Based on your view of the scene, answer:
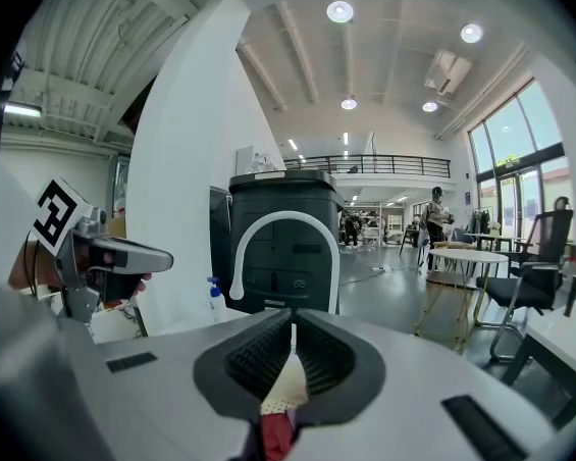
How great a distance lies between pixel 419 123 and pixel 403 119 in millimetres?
633

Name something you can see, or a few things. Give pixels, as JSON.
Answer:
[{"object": "red towel", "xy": [275, 436]}]

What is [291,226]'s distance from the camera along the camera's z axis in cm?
64.0

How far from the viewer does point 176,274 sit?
1.390 ft

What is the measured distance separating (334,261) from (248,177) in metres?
0.504

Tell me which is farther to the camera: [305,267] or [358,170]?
[358,170]

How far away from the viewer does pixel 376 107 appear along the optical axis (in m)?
3.949

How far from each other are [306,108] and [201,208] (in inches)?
236.19

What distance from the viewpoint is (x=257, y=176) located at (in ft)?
1.990

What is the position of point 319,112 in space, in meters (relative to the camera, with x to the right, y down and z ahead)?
(1.069, -4.195, 4.639)

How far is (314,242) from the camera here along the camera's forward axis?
24.60 inches

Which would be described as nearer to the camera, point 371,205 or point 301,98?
point 301,98

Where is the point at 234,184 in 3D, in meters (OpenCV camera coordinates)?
(-0.234, -0.205, 0.649)

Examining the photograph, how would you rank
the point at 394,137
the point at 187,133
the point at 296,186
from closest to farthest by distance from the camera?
1. the point at 187,133
2. the point at 296,186
3. the point at 394,137

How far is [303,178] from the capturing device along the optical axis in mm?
574

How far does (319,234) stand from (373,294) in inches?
66.35

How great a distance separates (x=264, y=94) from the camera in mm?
4401

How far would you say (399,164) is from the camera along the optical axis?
455.6 centimetres
